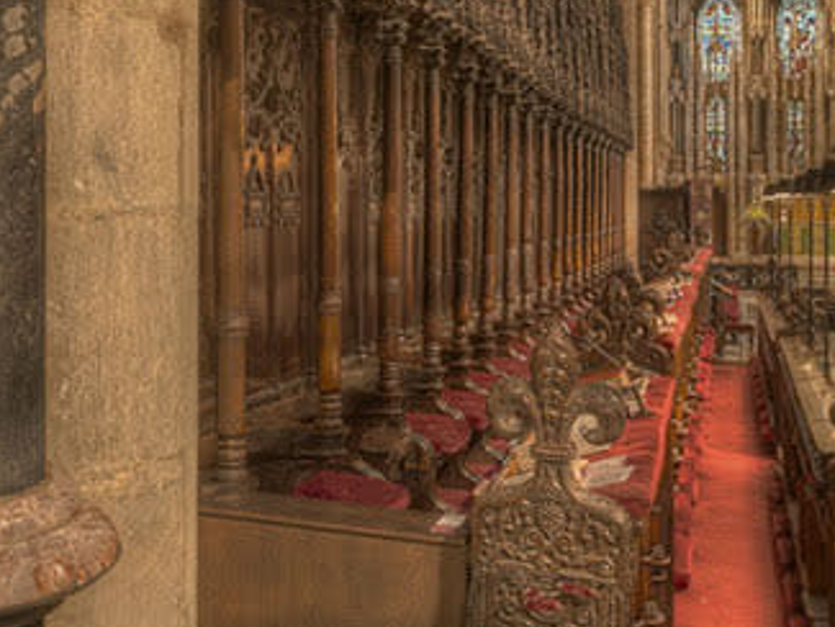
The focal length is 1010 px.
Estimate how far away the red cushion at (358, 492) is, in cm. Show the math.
Endpoints: (297, 482), (409, 496)
Real size ≈ 33.1 cm
Apparent size = √((409 - 297)² + (496 - 482)²) = 113 px
Distance = focal length × real size / apparent size = 1010 × 33.1 / 113 = 295.8 cm
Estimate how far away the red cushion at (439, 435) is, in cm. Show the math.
Endpoints: (406, 419), (471, 432)
Real size ≈ 25.9 cm
Apparent size = √((471 - 406)² + (432 - 419)²) = 66 px
Distance = focal length × real size / apparent size = 1010 × 25.9 / 66 = 396.3 cm
